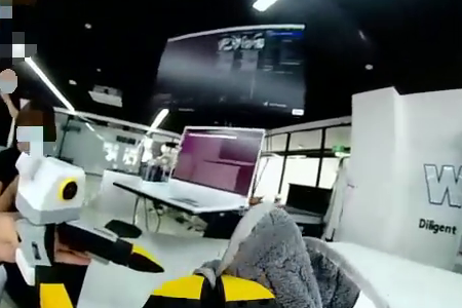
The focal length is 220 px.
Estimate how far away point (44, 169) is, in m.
0.178
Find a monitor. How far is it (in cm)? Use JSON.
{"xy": [219, 156], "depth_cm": 74.3}
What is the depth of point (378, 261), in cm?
62.0
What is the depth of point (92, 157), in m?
5.005
